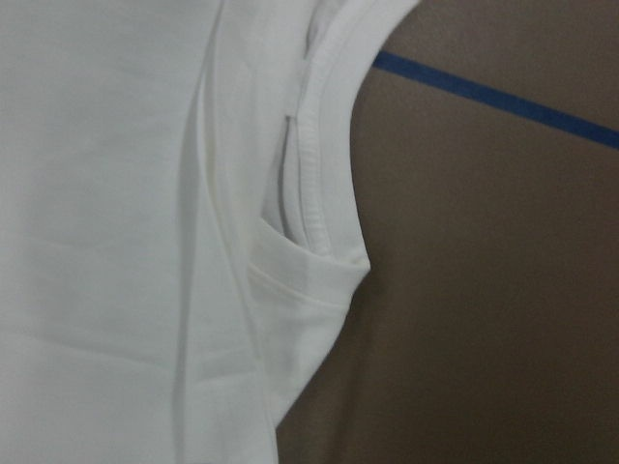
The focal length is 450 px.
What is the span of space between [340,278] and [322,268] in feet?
0.034

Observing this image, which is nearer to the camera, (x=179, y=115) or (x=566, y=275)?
(x=179, y=115)

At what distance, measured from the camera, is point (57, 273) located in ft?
0.652

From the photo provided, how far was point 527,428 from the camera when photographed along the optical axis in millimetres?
233

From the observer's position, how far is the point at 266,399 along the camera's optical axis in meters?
0.210

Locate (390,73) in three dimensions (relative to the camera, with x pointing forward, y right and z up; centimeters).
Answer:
(23.3, 4.1, 8.2)

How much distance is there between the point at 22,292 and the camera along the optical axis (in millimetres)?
196

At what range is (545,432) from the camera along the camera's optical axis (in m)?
0.235

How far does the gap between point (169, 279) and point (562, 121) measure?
225 millimetres

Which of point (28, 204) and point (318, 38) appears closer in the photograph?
point (28, 204)

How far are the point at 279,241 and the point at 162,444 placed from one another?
0.105 m

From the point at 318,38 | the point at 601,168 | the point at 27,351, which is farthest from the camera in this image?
the point at 601,168

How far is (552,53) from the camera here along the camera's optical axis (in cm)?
25.0

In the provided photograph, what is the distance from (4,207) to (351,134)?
164 millimetres

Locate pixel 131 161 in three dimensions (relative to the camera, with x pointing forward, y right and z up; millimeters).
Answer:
(207, -83, 32)

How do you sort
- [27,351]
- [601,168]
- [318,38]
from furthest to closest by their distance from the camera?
[601,168], [318,38], [27,351]

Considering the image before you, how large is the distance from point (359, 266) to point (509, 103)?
0.123m

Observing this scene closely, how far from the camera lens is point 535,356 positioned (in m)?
0.237

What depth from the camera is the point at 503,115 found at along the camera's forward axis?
242mm

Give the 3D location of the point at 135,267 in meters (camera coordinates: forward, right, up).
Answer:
(0.204, -0.080, -0.017)

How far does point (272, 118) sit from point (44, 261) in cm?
12.3

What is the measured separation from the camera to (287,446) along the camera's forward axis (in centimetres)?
21.2

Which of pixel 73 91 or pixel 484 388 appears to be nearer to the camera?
pixel 73 91
